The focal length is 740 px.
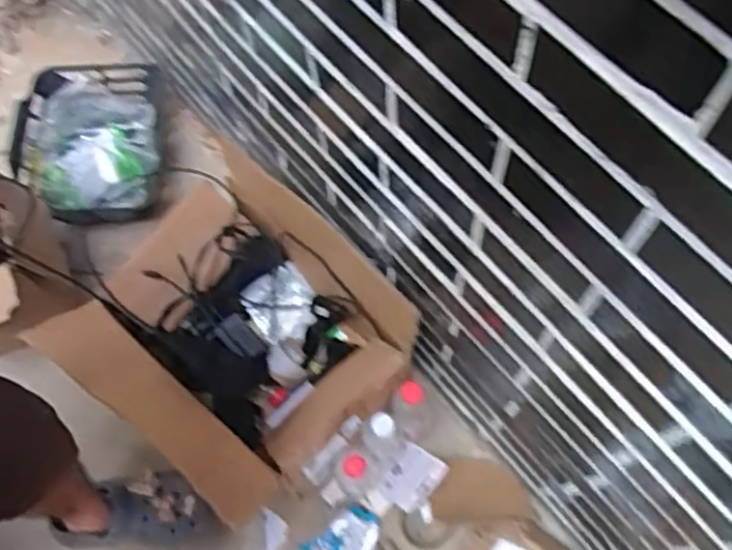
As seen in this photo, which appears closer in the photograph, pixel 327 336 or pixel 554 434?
pixel 554 434

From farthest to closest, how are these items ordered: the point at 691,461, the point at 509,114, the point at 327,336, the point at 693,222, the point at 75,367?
the point at 327,336, the point at 75,367, the point at 691,461, the point at 509,114, the point at 693,222

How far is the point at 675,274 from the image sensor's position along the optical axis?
1.525 ft

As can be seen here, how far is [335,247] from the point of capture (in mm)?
1090

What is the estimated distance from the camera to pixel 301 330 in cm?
129.7

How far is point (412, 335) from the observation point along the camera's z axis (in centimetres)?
107.4

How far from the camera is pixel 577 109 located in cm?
43.5

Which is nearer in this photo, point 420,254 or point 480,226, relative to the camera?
point 480,226

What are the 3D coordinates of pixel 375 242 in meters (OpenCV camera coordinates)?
(0.012, -0.042, 0.956)

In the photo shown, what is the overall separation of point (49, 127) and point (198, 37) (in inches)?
19.16

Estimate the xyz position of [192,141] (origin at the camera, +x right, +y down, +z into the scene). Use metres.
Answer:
(-0.337, -0.259, 1.442)

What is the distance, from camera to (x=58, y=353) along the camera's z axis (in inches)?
42.96

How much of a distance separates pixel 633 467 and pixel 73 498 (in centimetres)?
76.4

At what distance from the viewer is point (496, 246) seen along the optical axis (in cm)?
66.4

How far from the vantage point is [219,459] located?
1010mm

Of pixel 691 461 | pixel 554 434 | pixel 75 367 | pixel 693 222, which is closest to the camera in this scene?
pixel 693 222

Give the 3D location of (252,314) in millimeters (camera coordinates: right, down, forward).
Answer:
(-194, 68, 1266)

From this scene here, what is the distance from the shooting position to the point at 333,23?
636 mm

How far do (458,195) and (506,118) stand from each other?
0.509 feet

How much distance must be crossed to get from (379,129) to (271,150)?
387 millimetres

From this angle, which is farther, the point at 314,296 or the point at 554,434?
the point at 314,296

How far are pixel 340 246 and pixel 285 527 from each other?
473 mm

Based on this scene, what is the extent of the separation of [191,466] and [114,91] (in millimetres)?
741
